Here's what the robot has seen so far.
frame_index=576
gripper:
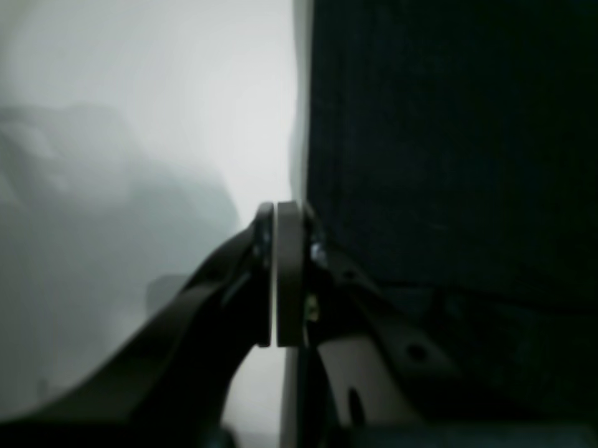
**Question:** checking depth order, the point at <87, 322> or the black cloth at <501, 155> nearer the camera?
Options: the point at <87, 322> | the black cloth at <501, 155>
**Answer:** the black cloth at <501, 155>

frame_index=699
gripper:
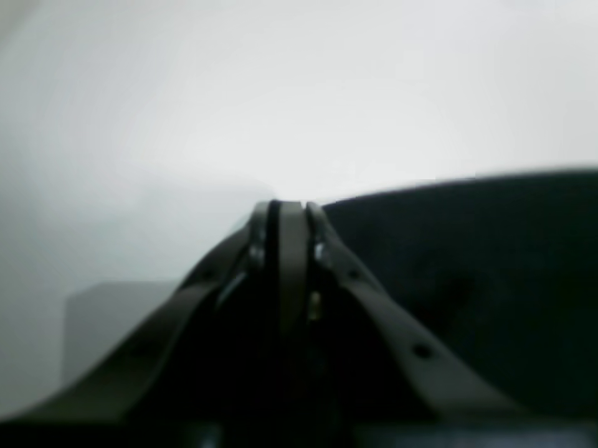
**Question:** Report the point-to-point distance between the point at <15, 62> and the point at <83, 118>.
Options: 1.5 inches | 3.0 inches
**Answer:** 1.5 inches

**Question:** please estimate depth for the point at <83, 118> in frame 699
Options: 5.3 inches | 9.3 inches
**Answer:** 5.3 inches

